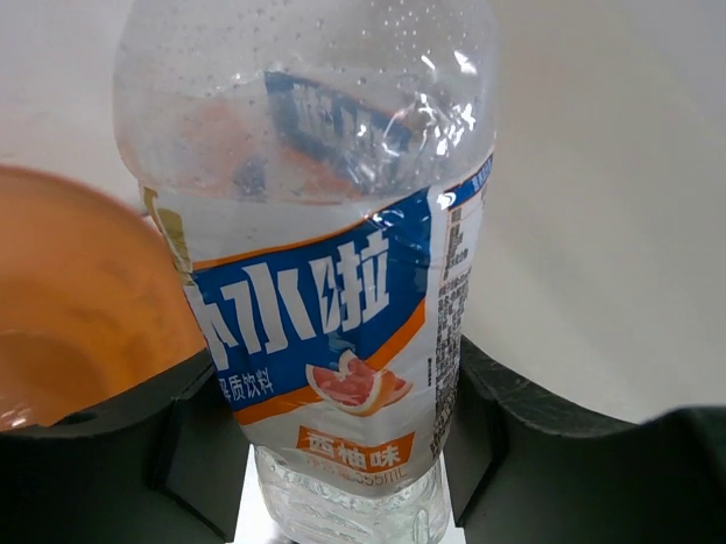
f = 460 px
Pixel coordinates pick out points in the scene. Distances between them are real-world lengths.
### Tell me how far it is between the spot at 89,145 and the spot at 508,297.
527mm

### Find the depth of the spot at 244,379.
89mm

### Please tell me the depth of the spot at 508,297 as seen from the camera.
630mm

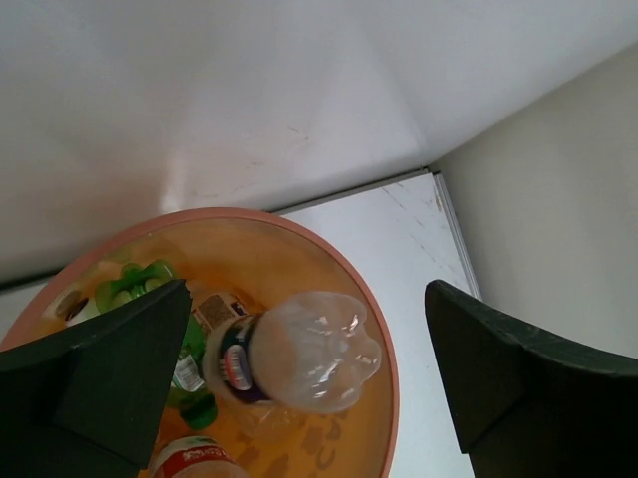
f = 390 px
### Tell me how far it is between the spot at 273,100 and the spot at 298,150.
114mm

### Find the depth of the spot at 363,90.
253mm

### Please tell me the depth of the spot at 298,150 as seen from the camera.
331mm

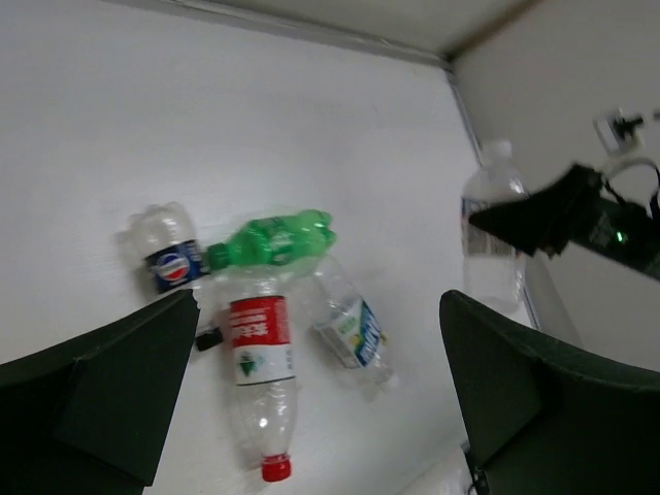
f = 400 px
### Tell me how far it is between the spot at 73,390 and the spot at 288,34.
674mm

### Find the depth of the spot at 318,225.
504mm

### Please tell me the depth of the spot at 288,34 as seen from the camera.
639mm

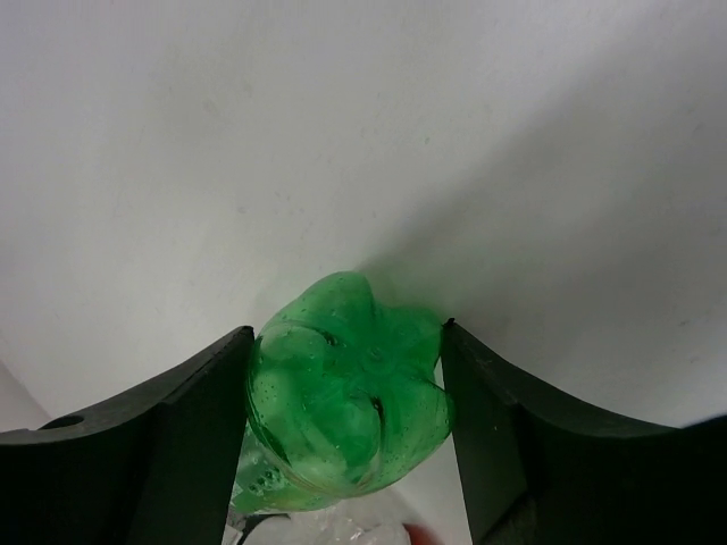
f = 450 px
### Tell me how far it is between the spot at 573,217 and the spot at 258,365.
90mm

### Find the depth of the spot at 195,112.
160mm

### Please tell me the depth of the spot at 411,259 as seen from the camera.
142mm

